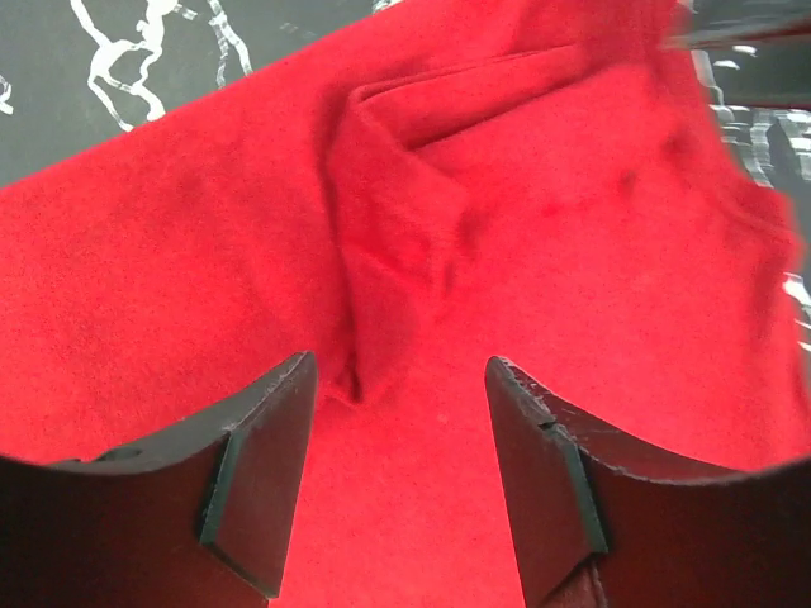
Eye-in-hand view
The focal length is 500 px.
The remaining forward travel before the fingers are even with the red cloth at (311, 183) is 3.2 inches.
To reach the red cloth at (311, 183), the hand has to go left.
